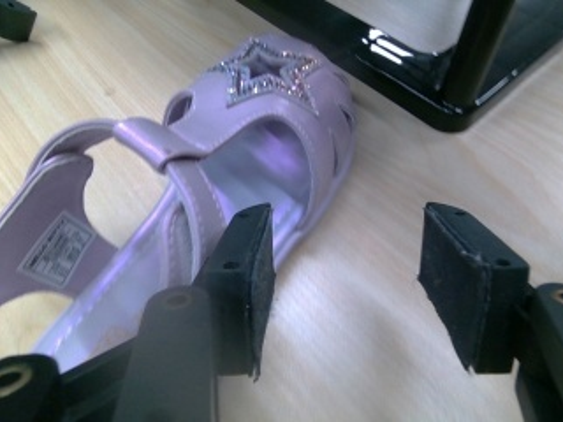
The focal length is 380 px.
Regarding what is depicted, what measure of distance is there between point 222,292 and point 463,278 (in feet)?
0.15

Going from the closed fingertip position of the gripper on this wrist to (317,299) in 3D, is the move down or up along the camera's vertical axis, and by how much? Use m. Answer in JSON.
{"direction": "down", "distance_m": 0.027}

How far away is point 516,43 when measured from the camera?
195 mm

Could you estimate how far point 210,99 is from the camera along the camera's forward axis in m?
0.13

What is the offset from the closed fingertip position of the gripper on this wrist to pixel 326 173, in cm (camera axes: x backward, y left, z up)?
(-3.0, 0.2, 2.0)

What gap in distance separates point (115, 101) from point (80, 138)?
0.362ft

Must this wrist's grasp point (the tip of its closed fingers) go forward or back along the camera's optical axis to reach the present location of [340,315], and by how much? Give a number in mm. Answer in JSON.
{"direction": "forward", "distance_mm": 27}

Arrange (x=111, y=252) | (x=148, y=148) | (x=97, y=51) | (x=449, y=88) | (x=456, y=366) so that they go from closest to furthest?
(x=148, y=148) → (x=456, y=366) → (x=111, y=252) → (x=449, y=88) → (x=97, y=51)

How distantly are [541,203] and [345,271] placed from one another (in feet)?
0.30

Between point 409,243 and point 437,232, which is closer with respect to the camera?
point 437,232

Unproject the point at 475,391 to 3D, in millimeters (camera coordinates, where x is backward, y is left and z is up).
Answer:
(-121, -64, -60)

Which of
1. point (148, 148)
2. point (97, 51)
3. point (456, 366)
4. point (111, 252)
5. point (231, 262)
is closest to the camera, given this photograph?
point (231, 262)

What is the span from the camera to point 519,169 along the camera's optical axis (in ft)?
0.54

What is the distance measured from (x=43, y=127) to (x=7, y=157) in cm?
2.2

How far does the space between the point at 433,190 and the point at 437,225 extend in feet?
0.28

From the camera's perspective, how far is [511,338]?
68 millimetres

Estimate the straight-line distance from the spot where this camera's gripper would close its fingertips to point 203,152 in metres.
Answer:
0.05

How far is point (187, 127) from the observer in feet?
0.39

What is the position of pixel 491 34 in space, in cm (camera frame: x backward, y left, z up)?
(-14.6, -8.4, 7.1)

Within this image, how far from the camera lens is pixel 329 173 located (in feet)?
0.47

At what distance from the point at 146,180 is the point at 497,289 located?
0.15m

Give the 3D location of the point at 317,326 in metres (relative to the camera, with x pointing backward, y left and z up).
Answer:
(-0.137, -0.013, -0.041)

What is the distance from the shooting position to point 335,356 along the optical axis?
0.430 ft

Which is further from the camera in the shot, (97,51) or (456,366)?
(97,51)

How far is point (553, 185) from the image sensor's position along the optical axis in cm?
15.9

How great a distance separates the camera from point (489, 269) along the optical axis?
0.07 meters

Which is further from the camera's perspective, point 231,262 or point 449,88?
point 449,88
